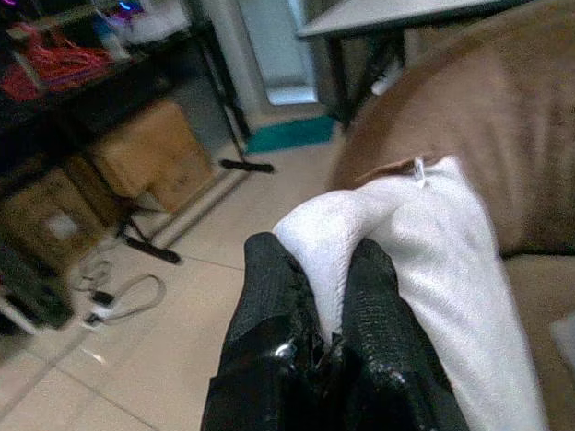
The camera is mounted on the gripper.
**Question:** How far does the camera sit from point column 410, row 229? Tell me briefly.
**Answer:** The camera is 10.7 cm from point column 410, row 229.

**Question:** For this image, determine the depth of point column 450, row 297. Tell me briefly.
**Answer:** Roughly 9.6 cm.

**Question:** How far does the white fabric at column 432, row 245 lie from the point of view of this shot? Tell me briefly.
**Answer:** 10.7 cm, roughly.

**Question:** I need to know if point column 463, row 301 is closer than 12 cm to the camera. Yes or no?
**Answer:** Yes.

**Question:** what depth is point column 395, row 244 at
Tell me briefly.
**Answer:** About 10.0 cm.

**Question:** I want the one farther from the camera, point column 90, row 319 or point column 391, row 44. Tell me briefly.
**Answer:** That would be point column 90, row 319.

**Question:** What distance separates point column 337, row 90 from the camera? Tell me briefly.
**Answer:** Maybe 89.0 cm.

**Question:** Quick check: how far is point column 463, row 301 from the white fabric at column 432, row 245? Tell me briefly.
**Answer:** That's roughly 1.7 cm.

